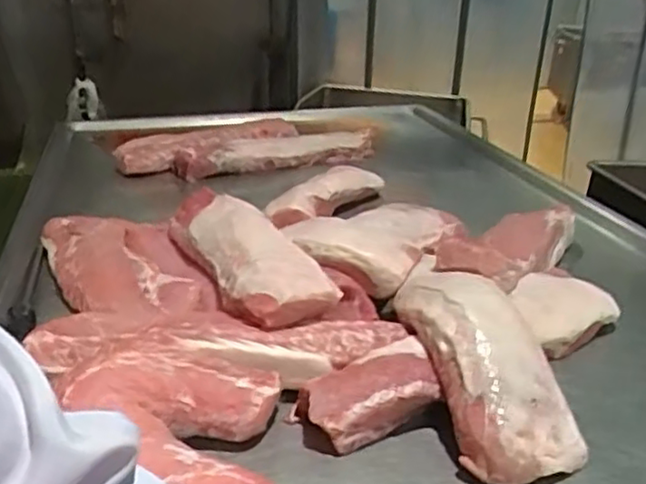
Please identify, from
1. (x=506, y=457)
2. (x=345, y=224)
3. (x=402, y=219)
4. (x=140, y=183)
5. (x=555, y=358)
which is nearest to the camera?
(x=506, y=457)

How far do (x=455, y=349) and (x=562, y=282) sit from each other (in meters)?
0.351

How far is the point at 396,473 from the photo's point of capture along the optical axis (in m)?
0.723

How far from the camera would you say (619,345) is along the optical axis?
1010mm

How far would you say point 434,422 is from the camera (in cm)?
79.8

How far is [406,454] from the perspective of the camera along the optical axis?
2.468 feet

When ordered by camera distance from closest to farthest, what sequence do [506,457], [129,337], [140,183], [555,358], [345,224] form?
[506,457] < [129,337] < [555,358] < [345,224] < [140,183]

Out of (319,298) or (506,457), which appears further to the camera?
(319,298)

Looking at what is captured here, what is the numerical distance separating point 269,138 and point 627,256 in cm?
84.9

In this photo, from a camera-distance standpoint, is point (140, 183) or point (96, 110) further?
point (96, 110)

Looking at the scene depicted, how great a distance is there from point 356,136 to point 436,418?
1138mm

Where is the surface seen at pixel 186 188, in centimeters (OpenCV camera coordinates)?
(-30.8, -12.2, 151.7)

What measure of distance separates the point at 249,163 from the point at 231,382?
88.9cm

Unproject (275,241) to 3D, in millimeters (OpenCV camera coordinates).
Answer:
(-69, -1, 975)

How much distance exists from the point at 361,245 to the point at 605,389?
1.282 ft

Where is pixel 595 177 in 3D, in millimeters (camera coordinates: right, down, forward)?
(856, -204, 2114)

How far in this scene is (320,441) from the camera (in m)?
0.743

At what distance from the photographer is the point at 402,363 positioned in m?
0.793

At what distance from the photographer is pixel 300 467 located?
2.386 feet

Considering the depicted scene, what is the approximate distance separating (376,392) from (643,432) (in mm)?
341

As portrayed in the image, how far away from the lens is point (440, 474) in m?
0.718

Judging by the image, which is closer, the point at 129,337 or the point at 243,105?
the point at 129,337

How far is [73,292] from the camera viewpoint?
3.193 ft
